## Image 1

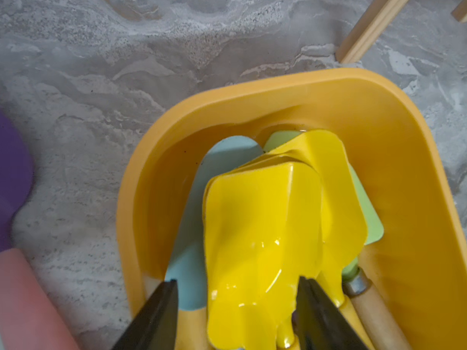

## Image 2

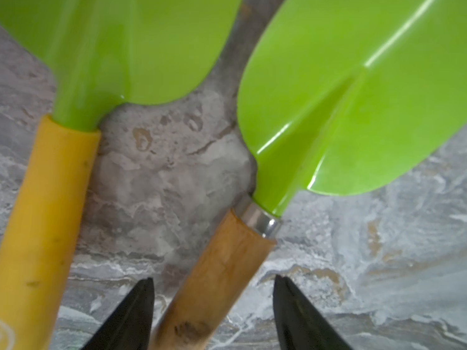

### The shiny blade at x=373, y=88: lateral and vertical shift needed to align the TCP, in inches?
right: 2.0 and up: 3.1

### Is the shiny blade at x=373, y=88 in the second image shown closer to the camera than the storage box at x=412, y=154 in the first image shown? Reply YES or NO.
YES.

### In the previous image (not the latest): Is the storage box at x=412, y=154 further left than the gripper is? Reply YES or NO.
NO.

